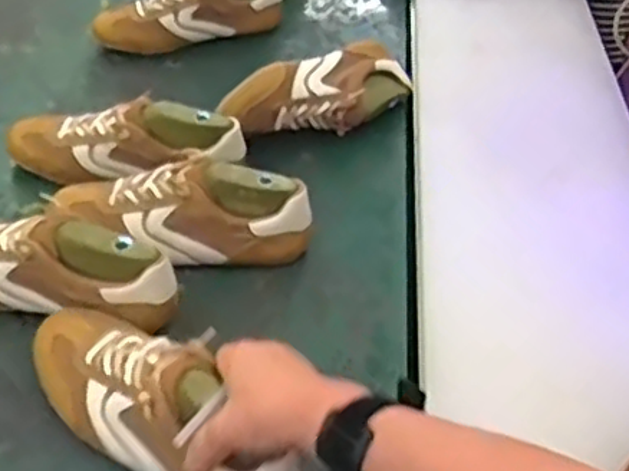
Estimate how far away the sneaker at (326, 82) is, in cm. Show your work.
Edges: (221, 112), (403, 67)
Actual span across the line of sight ~ 21.5 cm
Span in pixels = sqrt((403 - 221)**2 + (112 - 67)**2) = 187 px
Focal length ~ 820 px
Depth = focal length * actual span / span in pixels = 820 * 21.5 / 187 = 94.3 cm
